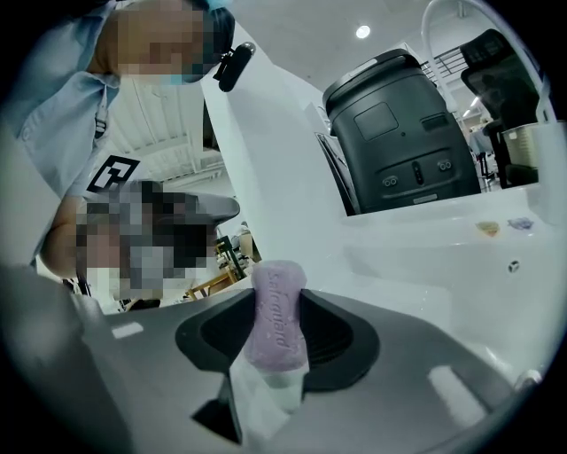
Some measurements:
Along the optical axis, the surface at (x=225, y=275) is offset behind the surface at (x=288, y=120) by 357 millimeters.
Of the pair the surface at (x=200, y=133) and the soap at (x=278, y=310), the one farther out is the surface at (x=200, y=133).
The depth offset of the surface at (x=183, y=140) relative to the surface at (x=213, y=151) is -595 millimeters.
